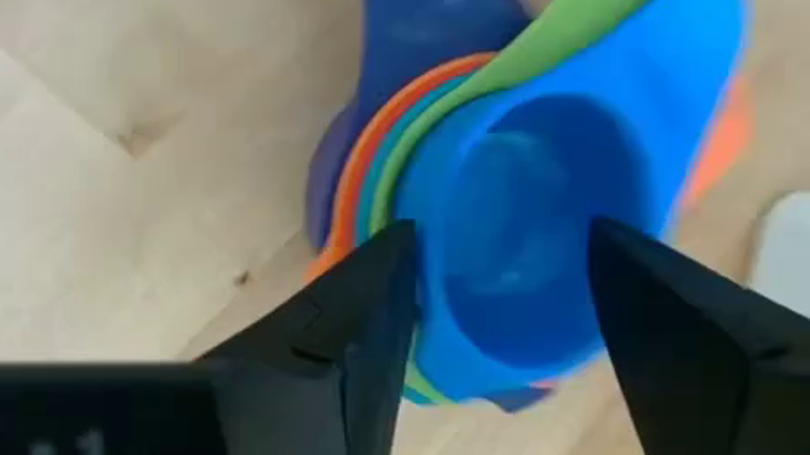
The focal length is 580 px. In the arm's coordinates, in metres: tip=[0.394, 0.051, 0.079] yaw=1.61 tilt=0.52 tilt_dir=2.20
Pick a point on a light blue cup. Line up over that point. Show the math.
Light blue cup: at (533, 212)
Going straight down, the gripper lands at: (454, 226)
Gap right in the image ≈ 0.019 m
Gap up in the image ≈ 0.002 m
Image right, in the arm's axes = (cos(yaw), sin(yaw)) = (cos(1.61), sin(1.61)) = (-0.039, 0.999)
Image up, in the arm's axes = (-sin(yaw), cos(yaw)) = (-0.999, -0.039)
Move = gap right * image right + gap up * image up = 0.019 * (-0.039, 0.999) + 0.002 * (-0.999, -0.039) = (-0.003, 0.019) m
Goal = tip + move = (0.394, 0.051) + (-0.003, 0.019) = (0.391, 0.070) m
Distance to move = sqrt((-0.003)^2 + 0.019^2) = 0.019 m
Lined up before the move (within 0.02 m)? 0.019 < 0.02, so yes
